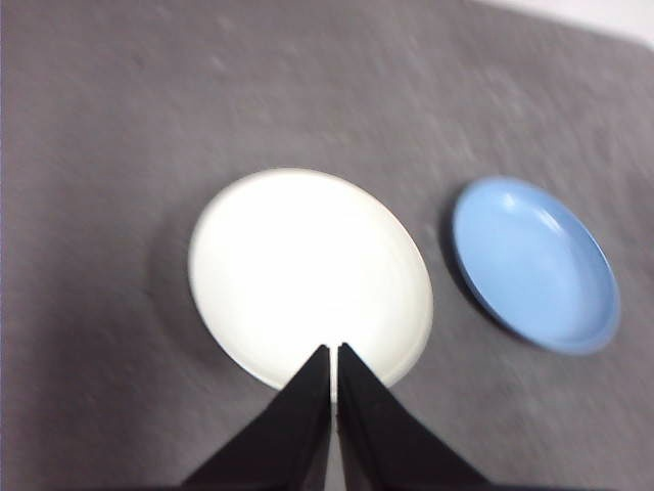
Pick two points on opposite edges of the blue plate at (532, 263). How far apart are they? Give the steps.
Real size ~ 20.3 cm
Opposite edges: (461, 193), (608, 340)
Size in the image = sqrt((608 - 461)**2 + (340 - 193)**2) = 208 px
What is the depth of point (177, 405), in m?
0.308
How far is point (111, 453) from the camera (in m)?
0.281
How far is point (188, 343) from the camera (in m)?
0.331
